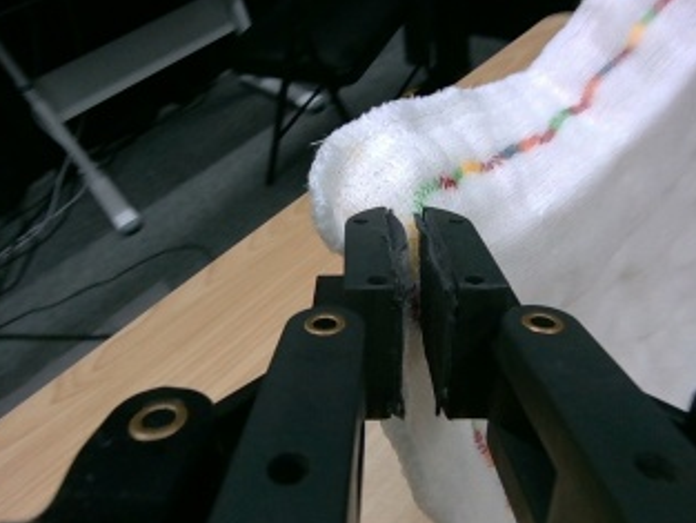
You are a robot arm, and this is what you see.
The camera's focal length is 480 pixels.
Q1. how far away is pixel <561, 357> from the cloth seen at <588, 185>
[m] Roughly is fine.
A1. I'd say 0.11 metres.

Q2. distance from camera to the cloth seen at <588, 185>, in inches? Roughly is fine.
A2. The camera is 6 inches from the cloth seen at <588, 185>.

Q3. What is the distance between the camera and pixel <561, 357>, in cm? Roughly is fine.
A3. Approximately 6 centimetres.

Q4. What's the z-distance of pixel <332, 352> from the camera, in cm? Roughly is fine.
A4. I'd estimate 7 centimetres.

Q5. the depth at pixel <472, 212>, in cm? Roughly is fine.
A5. Depth: 12 centimetres.

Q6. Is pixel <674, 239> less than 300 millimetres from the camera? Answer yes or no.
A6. yes

